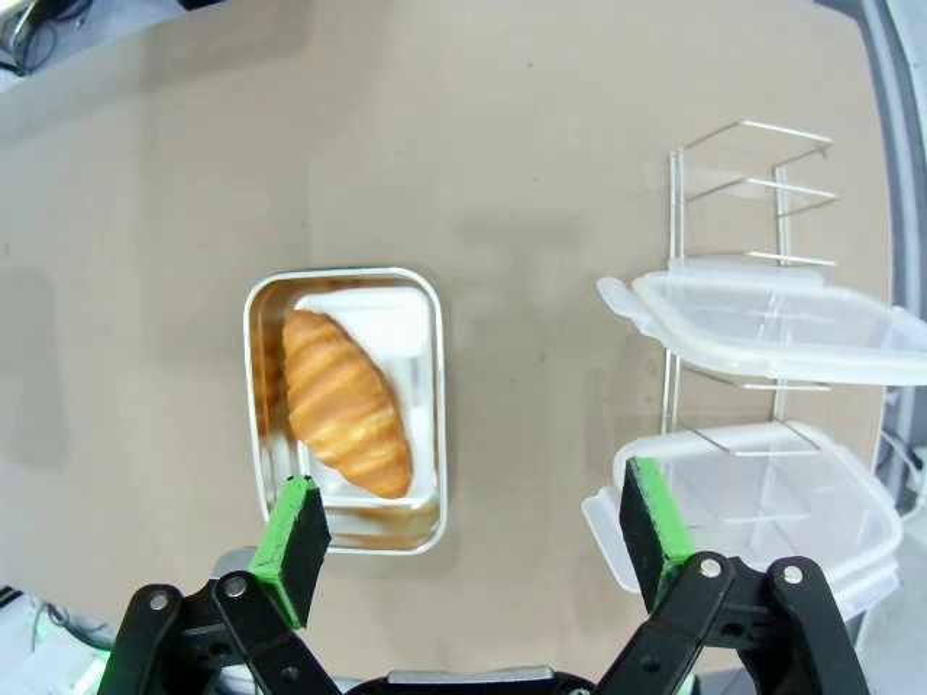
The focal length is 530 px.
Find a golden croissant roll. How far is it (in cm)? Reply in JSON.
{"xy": [345, 419], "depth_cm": 32.9}
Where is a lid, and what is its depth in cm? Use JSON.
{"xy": [797, 495], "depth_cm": 28.3}
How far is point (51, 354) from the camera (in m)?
0.39
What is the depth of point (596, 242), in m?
0.35
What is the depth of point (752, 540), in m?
0.25
